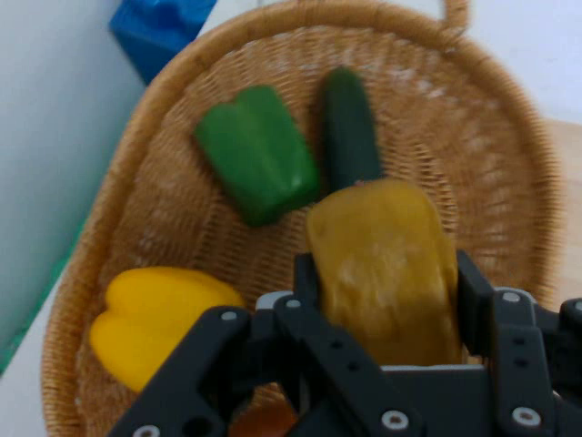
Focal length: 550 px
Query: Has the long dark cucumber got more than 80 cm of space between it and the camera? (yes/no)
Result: No
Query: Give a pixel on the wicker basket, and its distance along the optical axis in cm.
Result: (x=473, y=117), 36.4 cm
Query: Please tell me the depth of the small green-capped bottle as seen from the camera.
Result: Can't see any small green-capped bottle
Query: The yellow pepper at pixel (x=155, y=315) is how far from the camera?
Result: 30.0 cm
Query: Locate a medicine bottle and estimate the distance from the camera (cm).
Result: No medicine bottle in view
